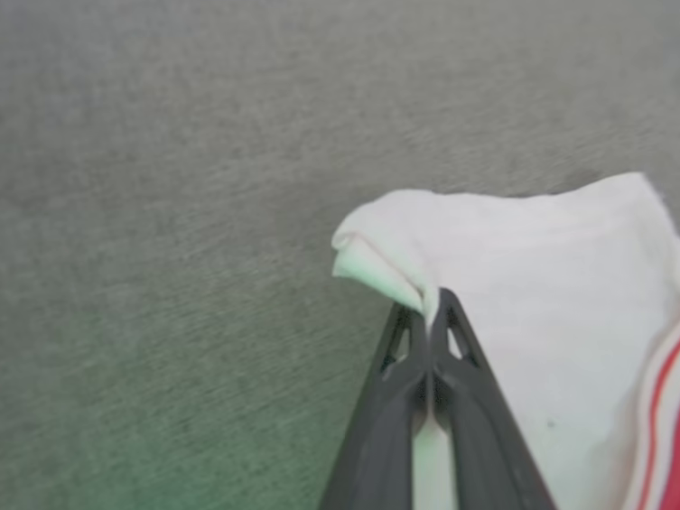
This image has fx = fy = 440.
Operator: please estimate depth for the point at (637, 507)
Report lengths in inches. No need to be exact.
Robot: 5 inches or so.
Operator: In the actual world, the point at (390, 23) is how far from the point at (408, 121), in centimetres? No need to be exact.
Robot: Roughly 5 centimetres.
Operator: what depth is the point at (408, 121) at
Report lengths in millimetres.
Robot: Depth: 168 millimetres.
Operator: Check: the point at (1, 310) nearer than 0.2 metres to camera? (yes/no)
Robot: yes
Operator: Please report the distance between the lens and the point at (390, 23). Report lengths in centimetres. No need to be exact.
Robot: Close to 18 centimetres.
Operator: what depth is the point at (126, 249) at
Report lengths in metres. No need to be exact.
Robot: It's roughly 0.14 metres from the lens.
